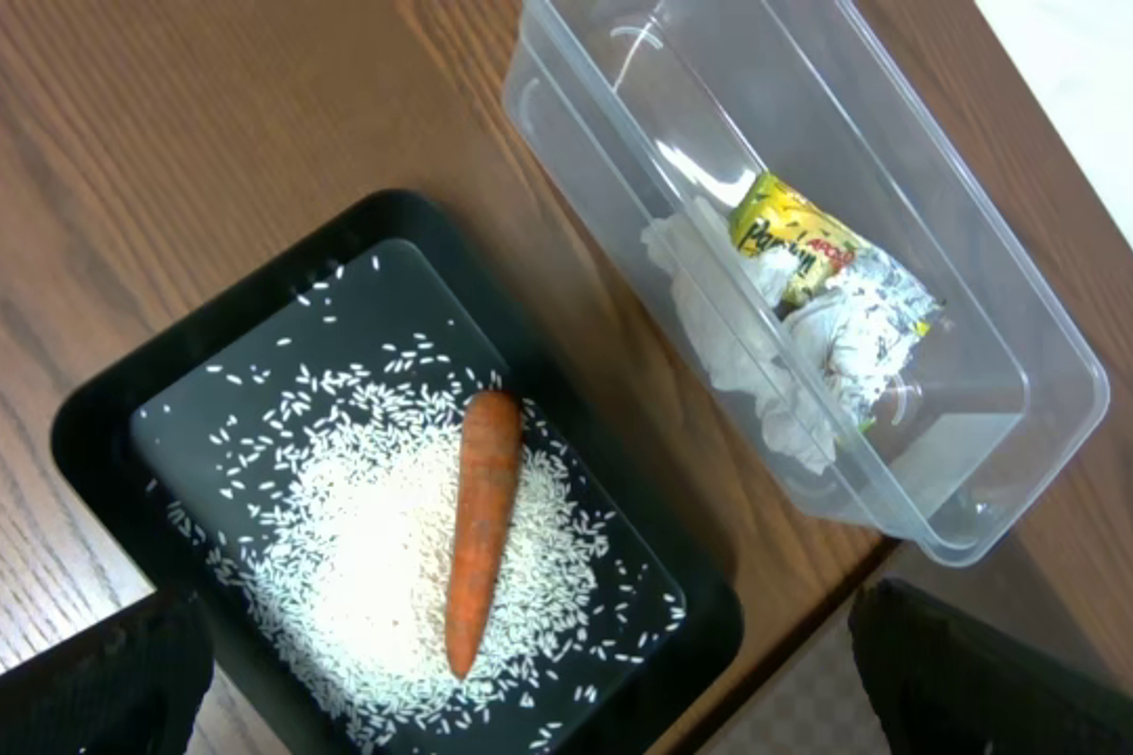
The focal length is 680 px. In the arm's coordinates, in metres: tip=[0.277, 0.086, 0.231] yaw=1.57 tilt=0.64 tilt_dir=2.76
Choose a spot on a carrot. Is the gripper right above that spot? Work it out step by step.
Carrot: pixel (479, 523)
Going straight down, the gripper lands at: (390, 512)
Error right in the image: about 0.038 m
Error up in the image: about -0.004 m
Image right, in the arm's axes = (cos(yaw), sin(yaw)) = (cos(1.57), sin(1.57)) = (0.001, 1.000)
Image up, in the arm's axes = (-sin(yaw), cos(yaw)) = (-1.000, 0.001)
Move = error right * image right + error up * image up = 0.038 * (0.001, 1.000) + (-0.004) * (-1.000, 0.001) = (0.004, 0.038) m
Goal = tip + move = (0.277, 0.086) + (0.004, 0.038) = (0.281, 0.124) m
Length of the move = sqrt(0.004^2 + 0.038^2) = 0.038 m
Lined up (within 0.02 m)? 0.038 >= 0.02, so no
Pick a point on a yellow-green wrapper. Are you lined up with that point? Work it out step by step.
Yellow-green wrapper: pixel (806, 250)
Going straight down, the gripper lands at: (390, 512)
Error right in the image: about 0.202 m
Error up in the image: about 0.133 m
Image right, in the arm's axes = (cos(yaw), sin(yaw)) = (cos(1.57), sin(1.57)) = (0.001, 1.000)
Image up, in the arm's axes = (-sin(yaw), cos(yaw)) = (-1.000, 0.001)
Move = error right * image right + error up * image up = 0.202 * (0.001, 1.000) + 0.133 * (-1.000, 0.001) = (-0.133, 0.202) m
Goal = tip + move = (0.277, 0.086) + (-0.133, 0.202) = (0.144, 0.288) m
Length of the move = sqrt((-0.133)^2 + 0.202^2) = 0.242 m
Lined up (within 0.02 m)? 0.242 >= 0.02, so no
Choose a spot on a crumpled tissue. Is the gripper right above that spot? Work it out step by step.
Crumpled tissue: pixel (733, 344)
Going straight down, the gripper lands at: (390, 512)
Error right in the image: about 0.149 m
Error up in the image: about 0.079 m
Image right, in the arm's axes = (cos(yaw), sin(yaw)) = (cos(1.57), sin(1.57)) = (0.001, 1.000)
Image up, in the arm's axes = (-sin(yaw), cos(yaw)) = (-1.000, 0.001)
Move = error right * image right + error up * image up = 0.149 * (0.001, 1.000) + 0.079 * (-1.000, 0.001) = (-0.079, 0.149) m
Goal = tip + move = (0.277, 0.086) + (-0.079, 0.149) = (0.198, 0.235) m
Length of the move = sqrt((-0.079)^2 + 0.149^2) = 0.169 m
Lined up (within 0.02 m)? 0.169 >= 0.02, so no
